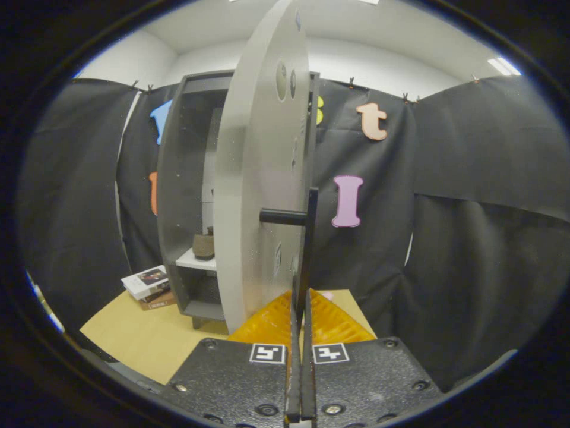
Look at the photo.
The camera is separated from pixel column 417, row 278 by 999 mm.
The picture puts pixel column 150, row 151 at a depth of 906 mm.
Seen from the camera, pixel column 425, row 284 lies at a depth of 941 mm.
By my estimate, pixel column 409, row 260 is 1054 mm from the camera.
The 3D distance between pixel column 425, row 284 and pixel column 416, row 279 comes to 81 mm.
